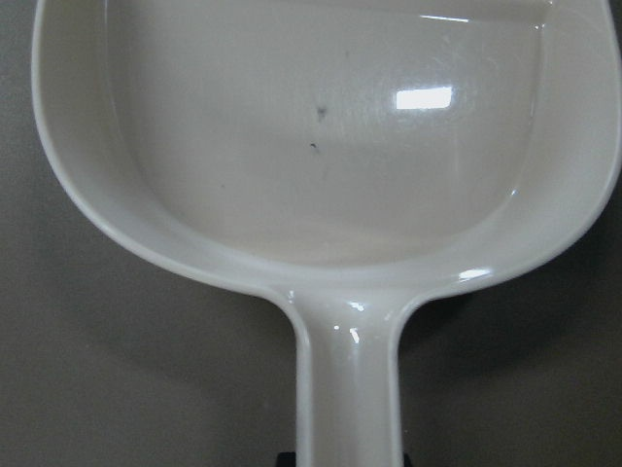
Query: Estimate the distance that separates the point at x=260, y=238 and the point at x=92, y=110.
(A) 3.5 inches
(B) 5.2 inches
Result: A
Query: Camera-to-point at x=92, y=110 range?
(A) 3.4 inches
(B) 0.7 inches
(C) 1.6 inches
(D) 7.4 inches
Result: D
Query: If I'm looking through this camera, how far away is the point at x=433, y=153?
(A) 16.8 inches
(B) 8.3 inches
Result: B
